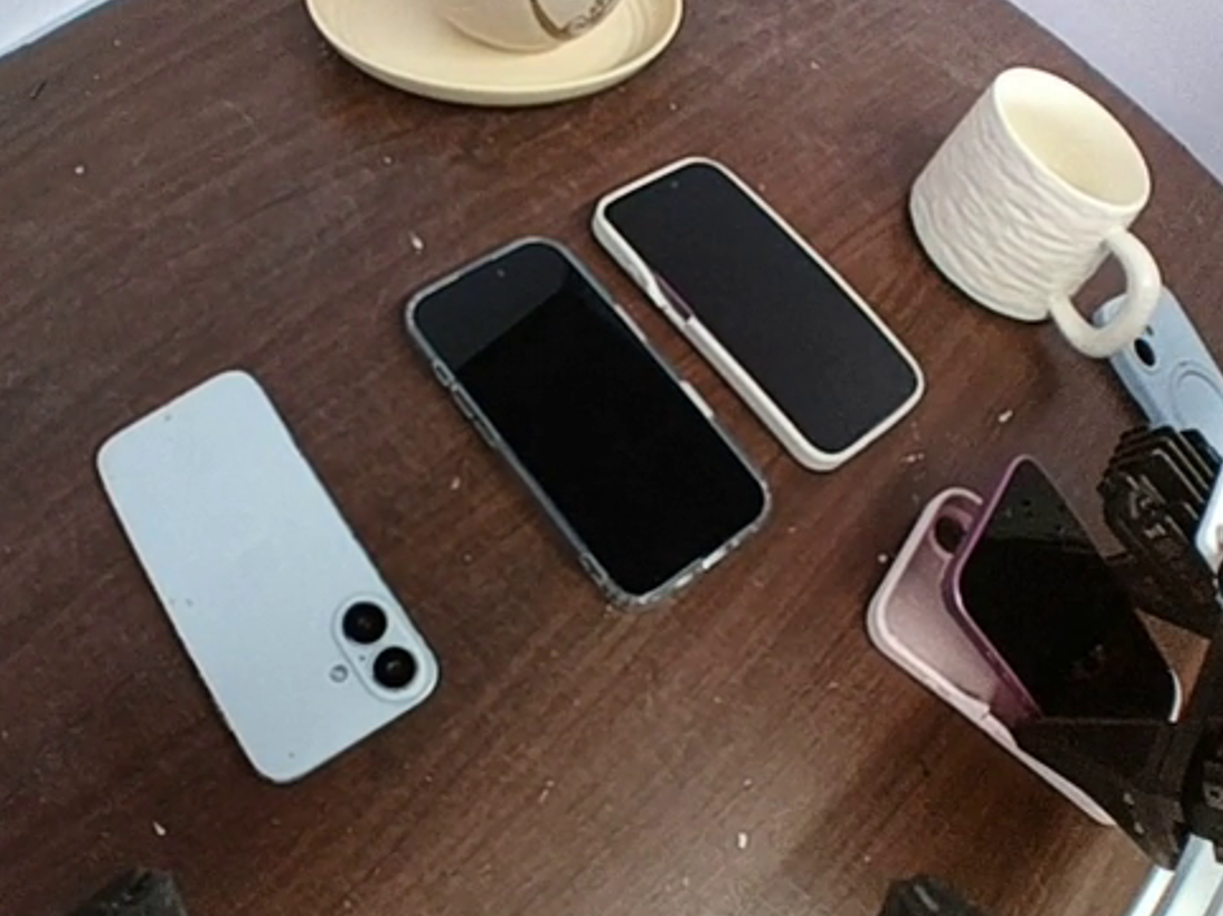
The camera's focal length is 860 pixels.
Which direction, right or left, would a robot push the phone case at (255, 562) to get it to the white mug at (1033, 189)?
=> Right.
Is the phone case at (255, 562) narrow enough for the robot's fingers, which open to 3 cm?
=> No.
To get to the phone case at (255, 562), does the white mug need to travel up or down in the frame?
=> Down.
